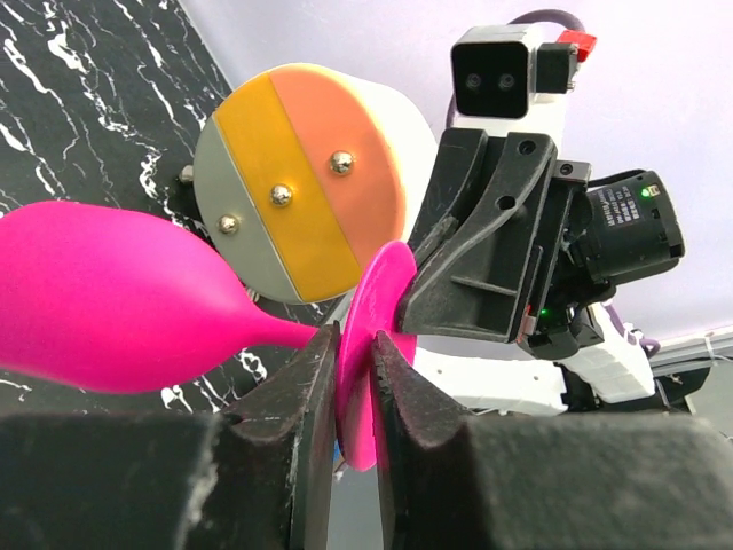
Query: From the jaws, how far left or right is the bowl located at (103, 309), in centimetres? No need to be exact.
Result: Left by 9 cm
